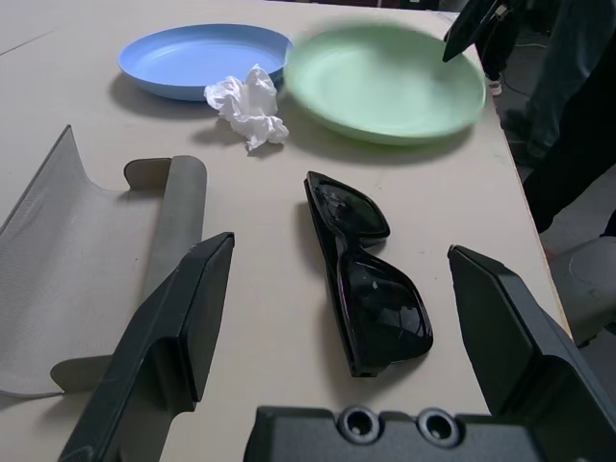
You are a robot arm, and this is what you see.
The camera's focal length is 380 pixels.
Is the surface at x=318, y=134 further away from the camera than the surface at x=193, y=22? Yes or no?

no

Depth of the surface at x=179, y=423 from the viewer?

roughly 18 cm

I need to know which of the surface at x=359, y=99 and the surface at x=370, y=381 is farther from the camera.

the surface at x=359, y=99

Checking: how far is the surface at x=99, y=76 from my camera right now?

roughly 45 cm

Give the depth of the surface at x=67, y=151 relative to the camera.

roughly 25 cm

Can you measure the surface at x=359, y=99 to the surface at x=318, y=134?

roughly 9 cm

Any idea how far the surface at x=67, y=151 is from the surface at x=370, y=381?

roughly 24 cm

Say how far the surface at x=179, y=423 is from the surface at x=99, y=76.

roughly 43 cm

